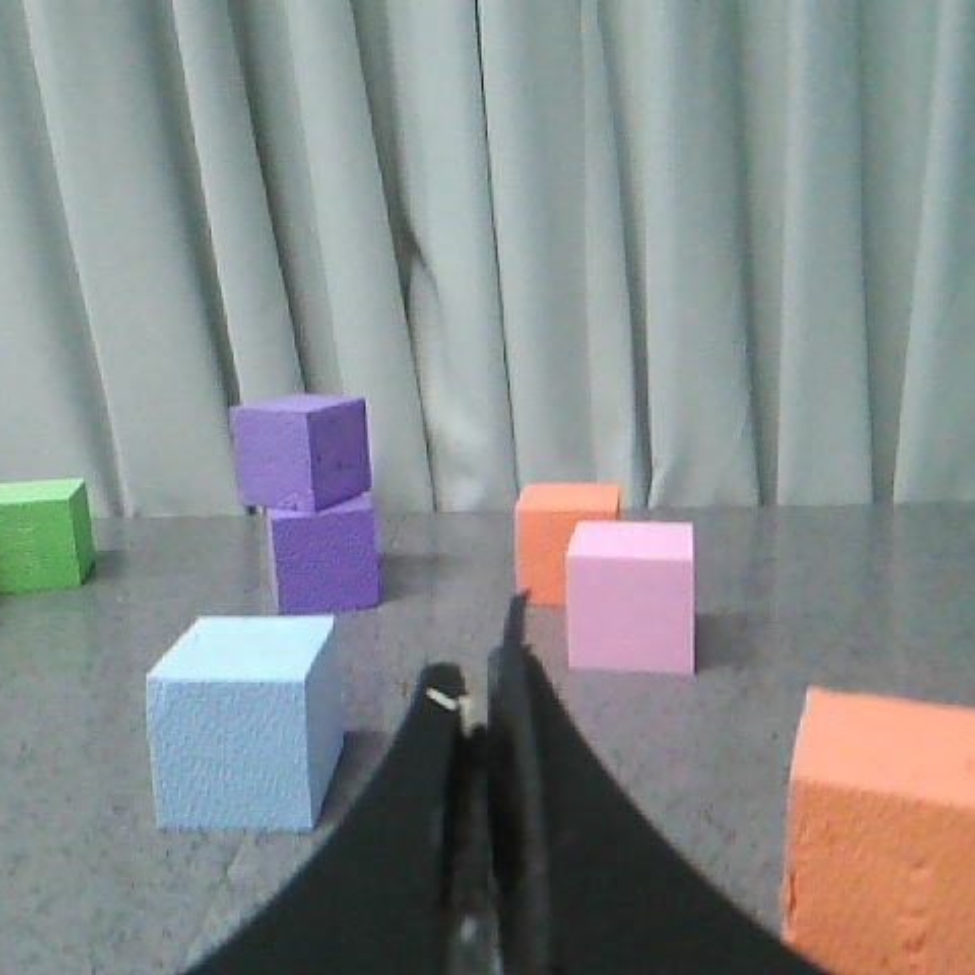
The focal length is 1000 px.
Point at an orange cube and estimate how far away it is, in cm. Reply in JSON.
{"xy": [906, 803], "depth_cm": 27.2}
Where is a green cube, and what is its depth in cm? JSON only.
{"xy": [31, 523], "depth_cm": 64.2}
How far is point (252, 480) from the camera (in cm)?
59.8
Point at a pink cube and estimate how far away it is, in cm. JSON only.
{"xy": [630, 577], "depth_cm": 48.4}
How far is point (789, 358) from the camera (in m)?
0.756
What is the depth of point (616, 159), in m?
0.736
